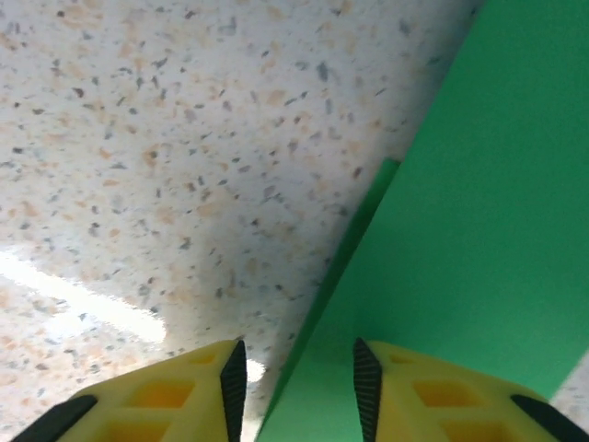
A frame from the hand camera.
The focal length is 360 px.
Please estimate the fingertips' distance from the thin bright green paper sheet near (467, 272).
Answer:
0.052 meters
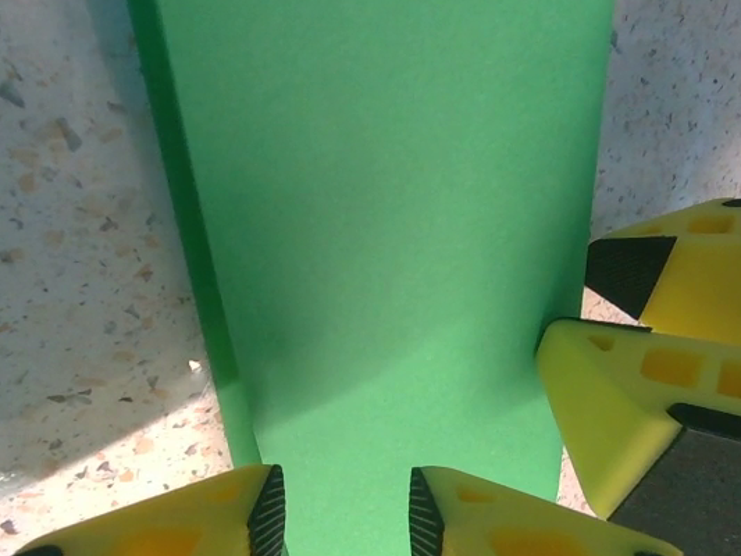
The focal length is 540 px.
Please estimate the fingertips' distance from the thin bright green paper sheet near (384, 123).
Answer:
0.065 meters
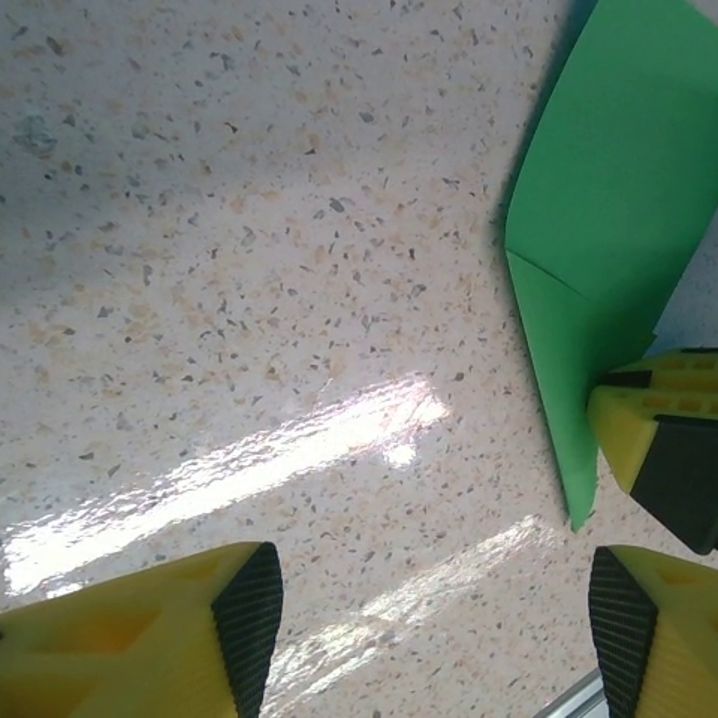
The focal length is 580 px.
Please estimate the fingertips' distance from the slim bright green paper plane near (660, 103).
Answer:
0.206 meters
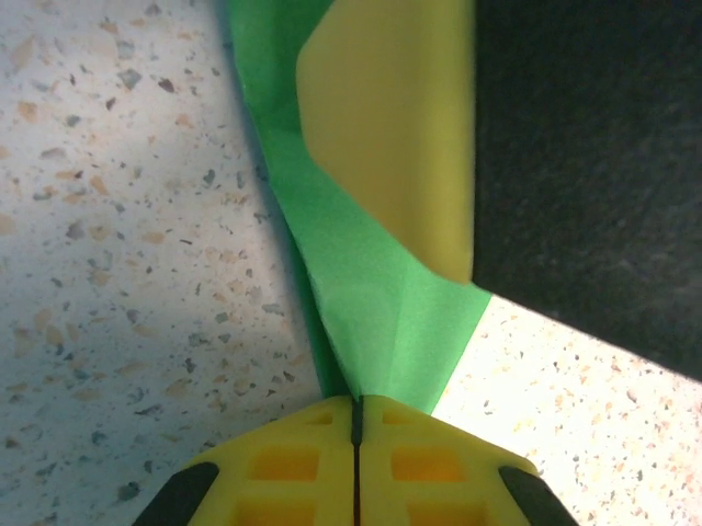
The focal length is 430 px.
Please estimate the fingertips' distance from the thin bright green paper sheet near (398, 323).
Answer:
0.023 meters
